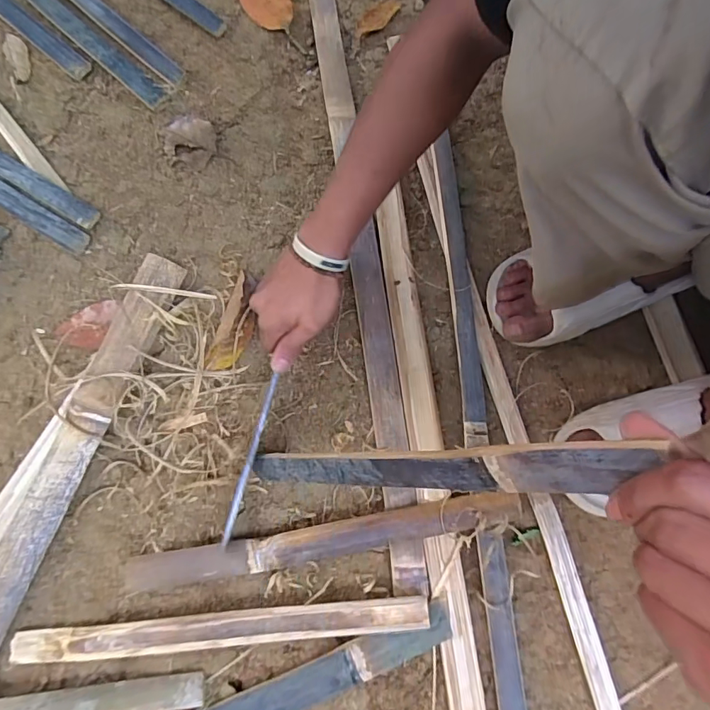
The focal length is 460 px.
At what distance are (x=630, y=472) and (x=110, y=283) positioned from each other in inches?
21.58

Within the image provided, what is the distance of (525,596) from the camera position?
19.52 inches

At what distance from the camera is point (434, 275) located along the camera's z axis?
1.750 feet

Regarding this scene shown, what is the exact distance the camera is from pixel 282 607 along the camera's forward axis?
18.69 inches

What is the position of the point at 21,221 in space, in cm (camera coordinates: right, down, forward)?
(-40.5, -16.5, 55.0)

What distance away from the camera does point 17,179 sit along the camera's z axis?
54.5 centimetres

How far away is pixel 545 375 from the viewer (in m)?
0.530

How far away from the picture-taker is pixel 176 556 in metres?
0.485

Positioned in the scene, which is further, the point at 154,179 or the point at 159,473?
the point at 154,179

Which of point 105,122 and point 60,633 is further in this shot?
point 105,122

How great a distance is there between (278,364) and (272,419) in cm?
8.1

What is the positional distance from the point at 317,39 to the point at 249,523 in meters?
0.589

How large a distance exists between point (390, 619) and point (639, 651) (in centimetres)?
26.2

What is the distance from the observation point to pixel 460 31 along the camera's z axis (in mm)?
309

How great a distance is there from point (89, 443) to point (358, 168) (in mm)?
392

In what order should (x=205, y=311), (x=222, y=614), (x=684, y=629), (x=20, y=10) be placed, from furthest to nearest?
(x=20, y=10)
(x=205, y=311)
(x=222, y=614)
(x=684, y=629)

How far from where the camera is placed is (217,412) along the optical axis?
517 millimetres

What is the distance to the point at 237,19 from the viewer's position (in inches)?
22.84

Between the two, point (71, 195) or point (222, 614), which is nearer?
point (222, 614)

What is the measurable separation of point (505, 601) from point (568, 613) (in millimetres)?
73

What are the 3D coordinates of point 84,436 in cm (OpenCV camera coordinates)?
(-28.1, 8.2, 49.1)

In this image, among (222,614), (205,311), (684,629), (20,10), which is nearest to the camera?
(684,629)

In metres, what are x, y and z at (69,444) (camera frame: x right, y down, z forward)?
(-0.294, 0.089, 0.489)
